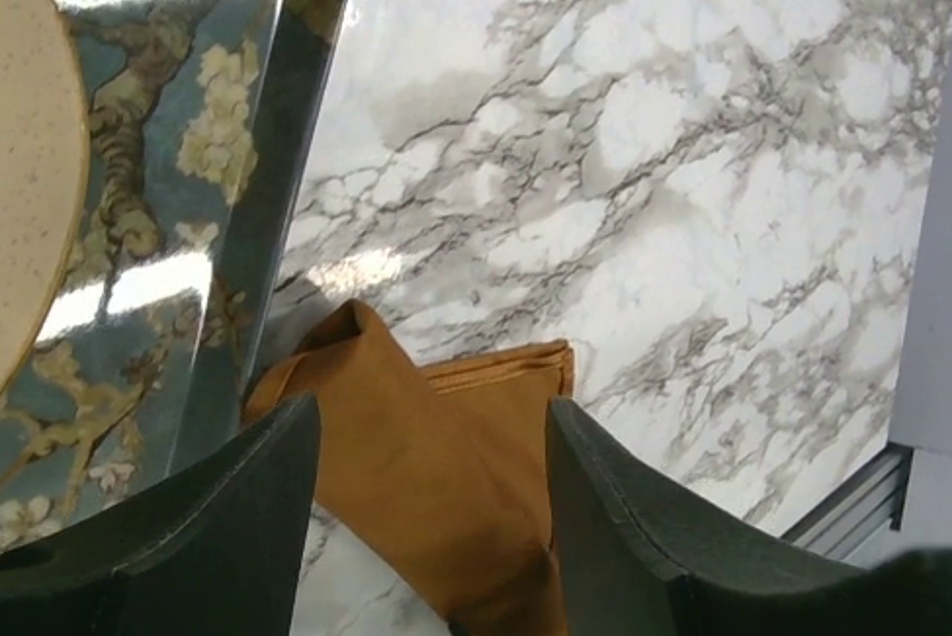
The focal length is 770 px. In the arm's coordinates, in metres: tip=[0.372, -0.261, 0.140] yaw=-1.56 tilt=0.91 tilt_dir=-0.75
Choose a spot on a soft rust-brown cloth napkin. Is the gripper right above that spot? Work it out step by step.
Soft rust-brown cloth napkin: at (432, 451)
Going straight down, the gripper lands at: (192, 308)
Gap right in the image: about 0.076 m
Gap up in the image: about -0.063 m
Image right, in the arm's axes = (cos(yaw), sin(yaw)) = (cos(-1.56), sin(-1.56)) = (0.011, -1.000)
Image up, in the arm's axes = (-sin(yaw), cos(yaw)) = (1.000, 0.011)
Move = gap right * image right + gap up * image up = 0.076 * (0.011, -1.000) + (-0.063) * (1.000, 0.011) = (-0.062, -0.077) m
Target = tip + move = (0.372, -0.261) + (-0.062, -0.077) = (0.310, -0.338) m
Distance to move = sqrt((-0.062)^2 + (-0.077)^2) = 0.099 m
Lined up (within 0.02 m)? 0.099 >= 0.02, so no
